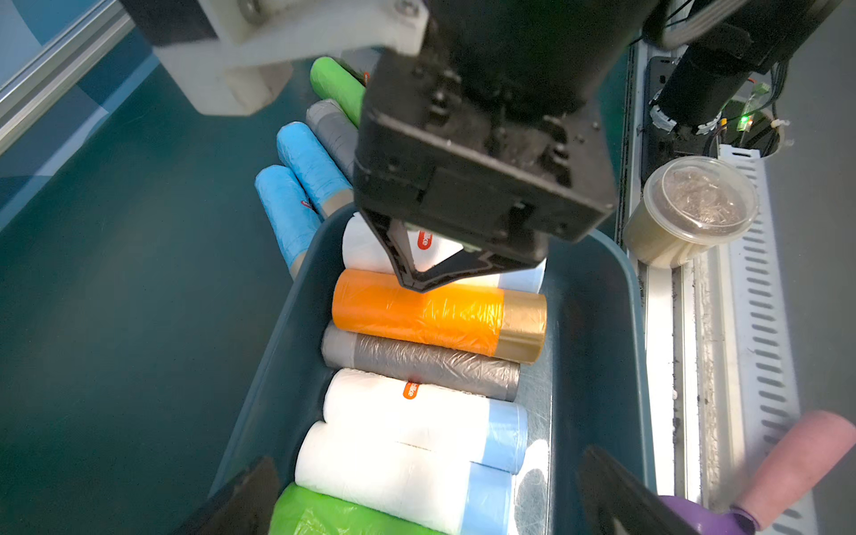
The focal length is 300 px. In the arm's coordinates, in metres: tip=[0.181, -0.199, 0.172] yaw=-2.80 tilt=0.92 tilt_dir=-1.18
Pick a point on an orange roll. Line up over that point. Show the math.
Orange roll: at (417, 310)
Going straight down, the gripper lands at: (435, 448)
Error right in the image ≈ -0.009 m
Error up in the image ≈ 0.080 m
Image right, in the arm's axes = (cos(yaw), sin(yaw)) = (cos(-2.80), sin(-2.80)) = (-0.942, -0.335)
Image up, in the arm's axes = (-sin(yaw), cos(yaw)) = (0.335, -0.942)
Move = error right * image right + error up * image up = -0.009 * (-0.942, -0.335) + 0.080 * (0.335, -0.942) = (0.035, -0.072) m
Target = tip + move = (0.181, -0.199) + (0.035, -0.072) = (0.216, -0.271) m
Length of the move = sqrt(0.035^2 + (-0.072)^2) = 0.080 m
Lined up before moving (within 0.02 m)? 0.080 >= 0.02, so no
